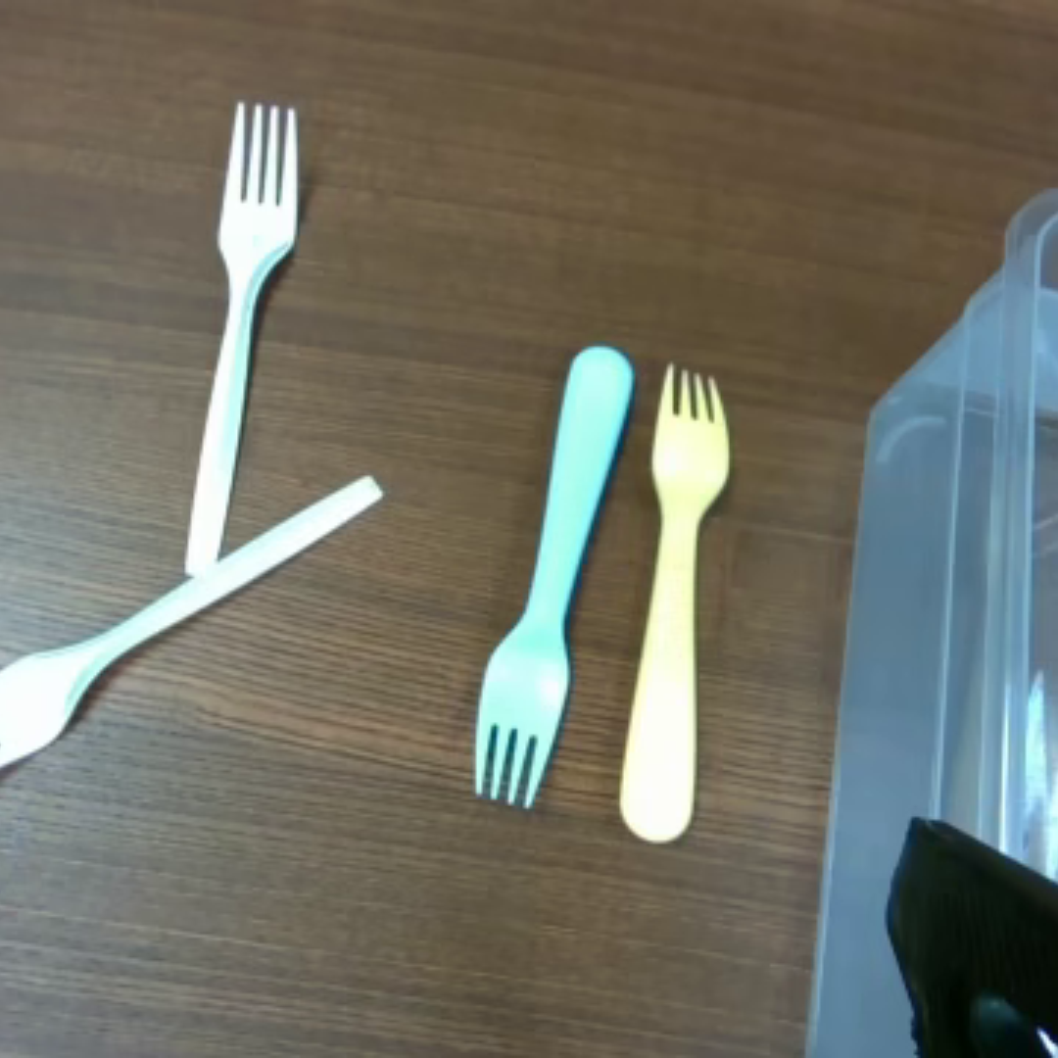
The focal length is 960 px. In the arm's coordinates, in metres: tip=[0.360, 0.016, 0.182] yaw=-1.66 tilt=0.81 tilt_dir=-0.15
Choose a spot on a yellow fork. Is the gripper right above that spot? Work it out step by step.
Yellow fork: pixel (692, 424)
Spot straight below the gripper: (392, 875)
Error right in the image ≈ 0.097 m
Error up in the image ≈ 0.145 m
Image right, in the arm's axes = (cos(yaw), sin(yaw)) = (cos(-1.66), sin(-1.66)) = (-0.089, -0.996)
Image up, in the arm's axes = (-sin(yaw), cos(yaw)) = (0.996, -0.089)
Move = error right * image right + error up * image up = 0.097 * (-0.089, -0.996) + 0.145 * (0.996, -0.089) = (0.136, -0.110) m
New position = tip + move = (0.360, 0.016) + (0.136, -0.110) = (0.496, -0.094) m
Distance to move = sqrt(0.136^2 + (-0.110)^2) = 0.175 m
Lined up (within 0.02 m)? 0.175 >= 0.02, so no
